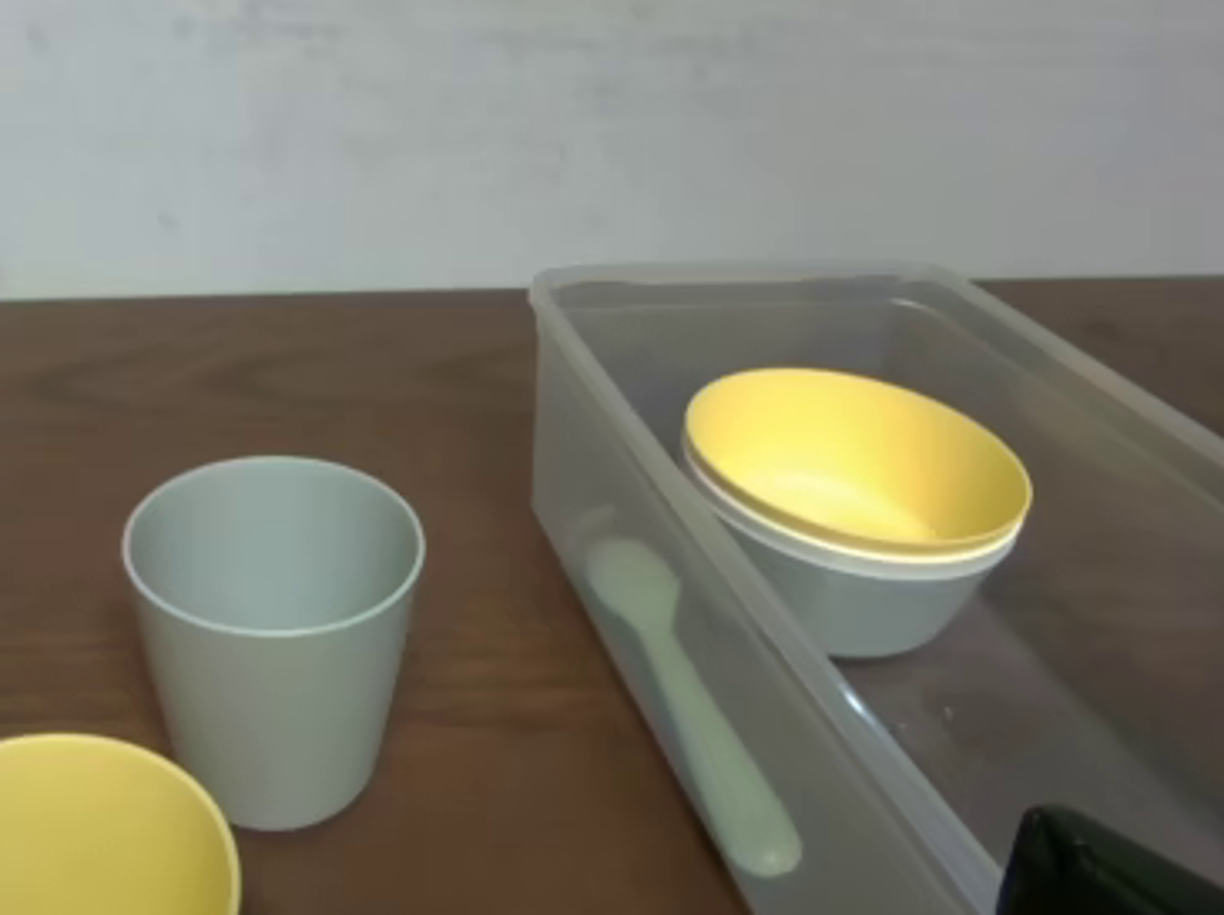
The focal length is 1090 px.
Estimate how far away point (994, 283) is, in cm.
70.6
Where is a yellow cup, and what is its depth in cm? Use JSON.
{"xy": [98, 873], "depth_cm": 23.2}
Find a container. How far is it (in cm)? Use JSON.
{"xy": [1208, 655], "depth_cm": 33.2}
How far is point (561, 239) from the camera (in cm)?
62.6
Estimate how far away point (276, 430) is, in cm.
48.7
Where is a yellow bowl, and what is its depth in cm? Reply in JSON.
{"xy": [843, 454], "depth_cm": 42.0}
